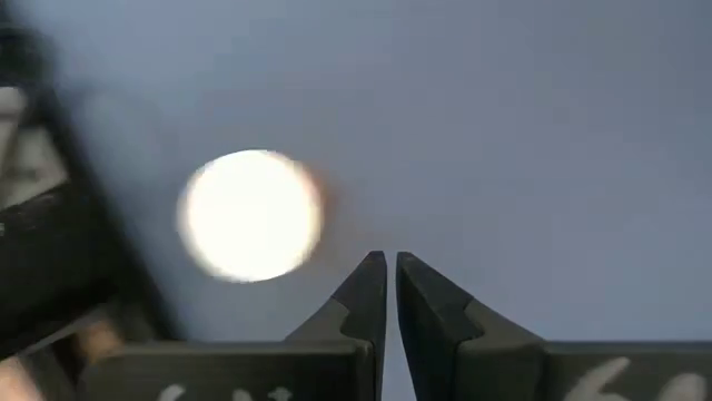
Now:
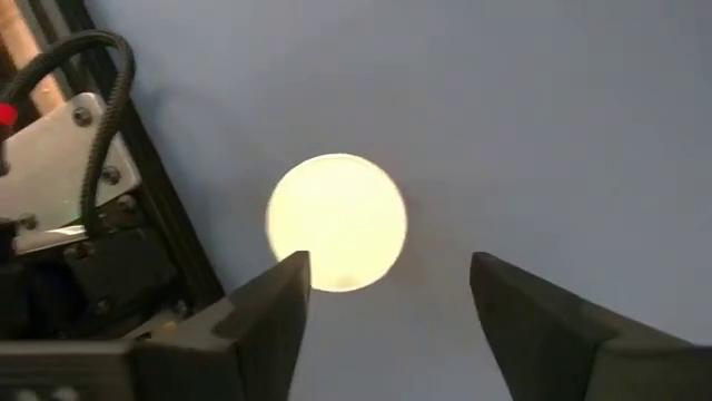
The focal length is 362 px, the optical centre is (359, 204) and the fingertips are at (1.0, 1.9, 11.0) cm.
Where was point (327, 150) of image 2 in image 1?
[248, 146]
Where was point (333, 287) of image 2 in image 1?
[243, 277]
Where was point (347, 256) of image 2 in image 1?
[255, 247]
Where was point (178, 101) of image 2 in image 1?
[103, 98]
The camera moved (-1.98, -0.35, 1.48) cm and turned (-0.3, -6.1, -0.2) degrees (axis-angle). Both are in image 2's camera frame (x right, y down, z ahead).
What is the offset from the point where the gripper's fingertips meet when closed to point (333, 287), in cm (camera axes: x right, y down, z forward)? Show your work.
In image 1: (243, 277)
Lens distortion: small
Without the rotation = (243, 277) rotated by (0.3, 6.1, 0.2) degrees = (284, 273)
Shift in x = 284 − 333 = -49 px
Pixels from centre = 284 − 359 = -75 px
Depth = (focal length × move right − pixels from centre × move ahead) / shift = (362 × (-1.98) − (-75) × 1.48) / (-49) = (-716.76 − (-111)) / (-49) = -605.76 / (-49) = 12.4 cm
Right of the camera = (x − centre x) × depth / focal length = (333 − 359) × 12.4 / 362 = -0.9 cm
Down from the camera = (y − centre y) × depth / focal length = (287 − 204) × 12.4 / 362 = 2.8 cm
Offset = (right, down, depth) − fingertips = (-0.9, 2.8, 12.4) − (1.0, 1.9, 11.0) = (-1.9, 0.9, 1.4) cm
If I closed now, would that point be between the fingertips? maybe
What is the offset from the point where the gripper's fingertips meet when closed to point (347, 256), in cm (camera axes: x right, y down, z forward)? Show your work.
In image 1: (255, 247)
Lens distortion: small
Without the rotation = (255, 247) rotated by (0.3, 6.1, 0.2) degrees = (296, 244)
Shift in x = 296 − 347 = -51 px
Pixels from centre = 296 − 359 = -63 px
Depth = (focal length × move right − pixels from centre × move ahead) / shift = (362 × (-1.98) − (-63) × 1.48) / (-51) = (-716.76 − (-93.24)) / (-51) = -623.52 / (-51) = 12.2 cm
Right of the camera = (x − centre x) × depth / focal length = (347 − 359) × 12.2 / 362 = -0.4 cm
Down from the camera = (y − centre y) × depth / focal length = (256 − 204) × 12.2 / 362 = 1.8 cm
Offset = (right, down, depth) − fingertips = (-0.4, 1.8, 12.2) − (1.0, 1.9, 11.0) = (-1.4, -0.1, 1.2) cm
If I closed now, would that point be between the fingertips? maybe
